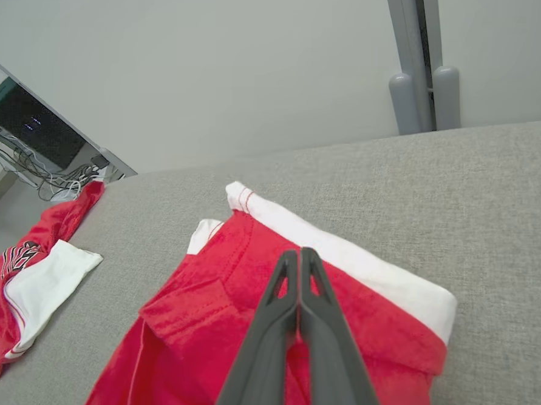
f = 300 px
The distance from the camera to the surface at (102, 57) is 71.7 cm.
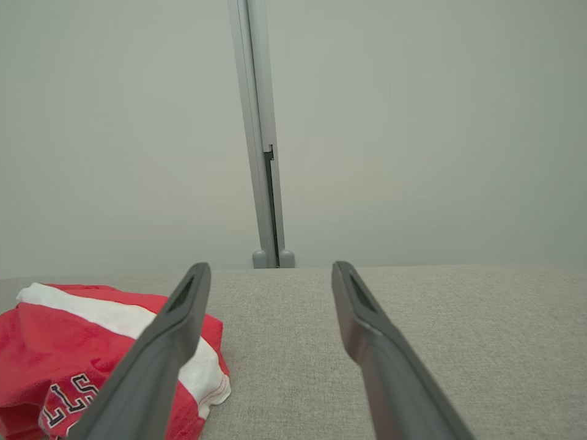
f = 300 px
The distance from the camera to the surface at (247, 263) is 81.3 cm.
